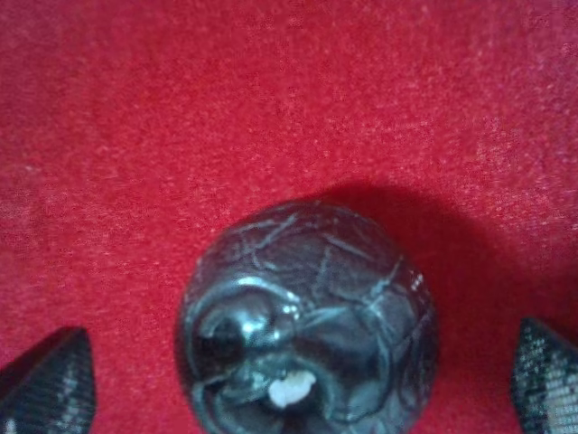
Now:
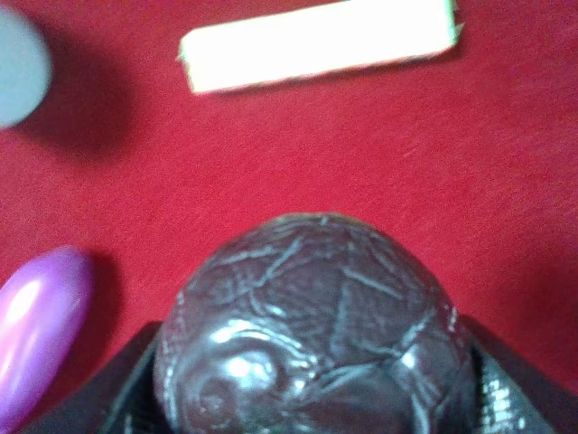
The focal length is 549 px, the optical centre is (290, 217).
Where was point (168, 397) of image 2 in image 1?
moved
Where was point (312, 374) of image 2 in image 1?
moved
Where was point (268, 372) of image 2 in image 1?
moved
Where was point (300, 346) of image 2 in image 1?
moved
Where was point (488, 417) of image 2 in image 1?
moved
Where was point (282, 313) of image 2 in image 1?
moved
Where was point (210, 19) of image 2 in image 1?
out of view
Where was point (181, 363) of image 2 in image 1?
moved
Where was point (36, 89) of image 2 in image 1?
out of view
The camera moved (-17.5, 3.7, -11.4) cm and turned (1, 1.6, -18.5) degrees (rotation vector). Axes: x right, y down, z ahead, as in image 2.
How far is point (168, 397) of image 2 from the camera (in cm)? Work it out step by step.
Match in image 1: it moved, so can't triangulate
Depth ≈ 8.6 cm
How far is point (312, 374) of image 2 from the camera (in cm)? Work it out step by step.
Match in image 1: it moved, so can't triangulate
Depth ≈ 7.7 cm
